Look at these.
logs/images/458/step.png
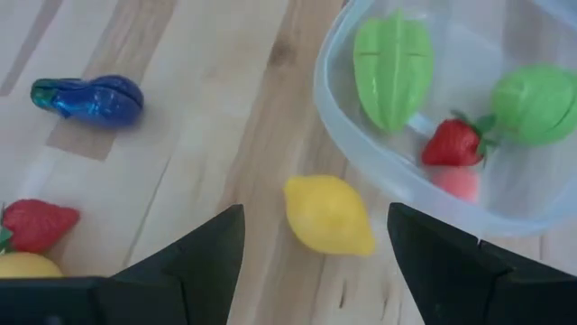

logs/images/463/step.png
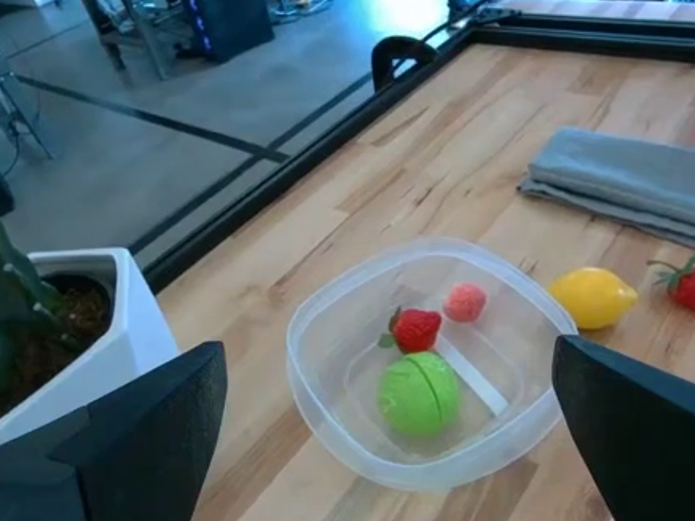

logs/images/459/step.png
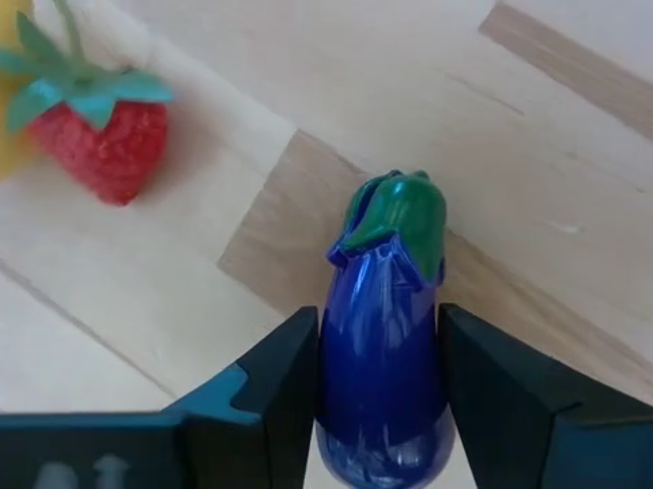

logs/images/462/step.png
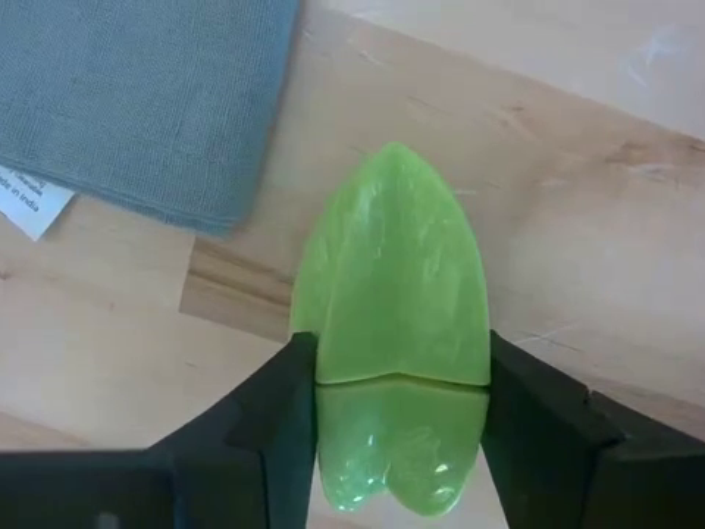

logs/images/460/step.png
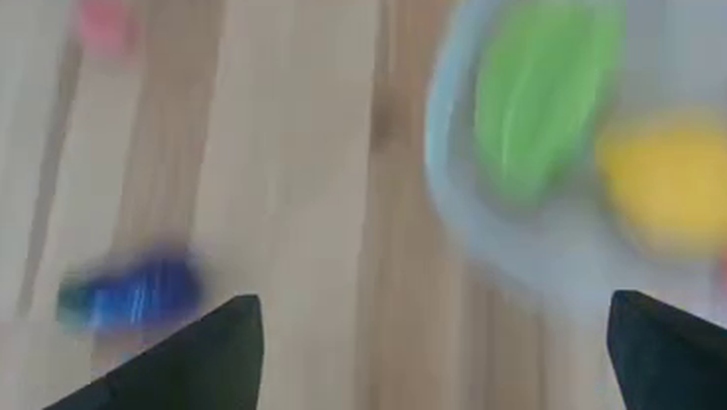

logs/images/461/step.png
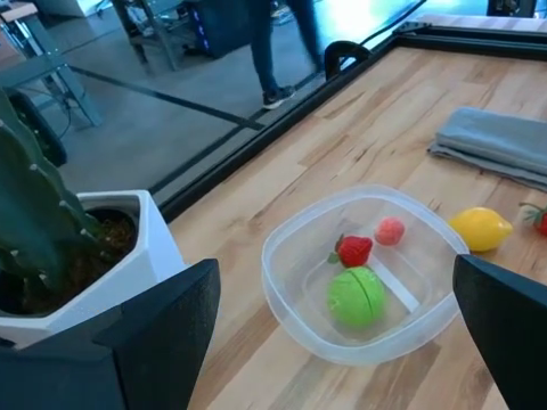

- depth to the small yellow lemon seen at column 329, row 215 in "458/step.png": 6.4 inches.
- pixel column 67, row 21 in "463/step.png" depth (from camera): 197.9 inches.
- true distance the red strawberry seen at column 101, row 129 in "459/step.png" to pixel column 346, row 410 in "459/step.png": 3.2 inches.
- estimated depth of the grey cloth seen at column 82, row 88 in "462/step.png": 4.1 inches.
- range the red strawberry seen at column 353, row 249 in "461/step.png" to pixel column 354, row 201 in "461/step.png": 2.4 inches.
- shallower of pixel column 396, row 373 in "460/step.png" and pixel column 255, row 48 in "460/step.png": Pixel column 396, row 373 in "460/step.png".
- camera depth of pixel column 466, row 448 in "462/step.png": 3.8 inches.
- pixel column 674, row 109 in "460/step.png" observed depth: 10.0 inches.
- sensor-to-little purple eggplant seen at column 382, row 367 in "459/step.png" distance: 3.5 inches.
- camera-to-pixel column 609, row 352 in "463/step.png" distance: 3.7 inches.
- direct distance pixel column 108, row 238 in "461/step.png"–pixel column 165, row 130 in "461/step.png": 103.9 inches.
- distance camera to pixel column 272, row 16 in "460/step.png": 13.3 inches.
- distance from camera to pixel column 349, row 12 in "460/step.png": 12.7 inches.
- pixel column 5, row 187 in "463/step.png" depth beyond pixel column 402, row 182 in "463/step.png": 82.7 inches.
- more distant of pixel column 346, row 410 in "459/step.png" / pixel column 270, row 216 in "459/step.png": Pixel column 270, row 216 in "459/step.png".
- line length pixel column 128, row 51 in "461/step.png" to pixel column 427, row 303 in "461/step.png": 194.0 inches.
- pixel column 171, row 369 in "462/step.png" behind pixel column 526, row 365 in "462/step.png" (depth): 2.1 inches.
